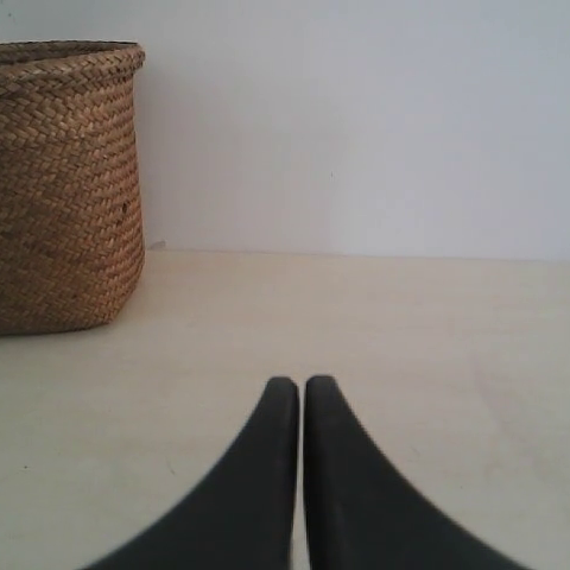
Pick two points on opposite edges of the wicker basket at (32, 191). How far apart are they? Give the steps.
True size: about 30.1 cm
Edge pixels: (37, 42), (37, 334)
Size in the image = 334 - 42 = 292 px
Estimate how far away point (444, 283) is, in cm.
64.0
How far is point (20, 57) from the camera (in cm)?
60.3
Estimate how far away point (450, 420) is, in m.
0.434
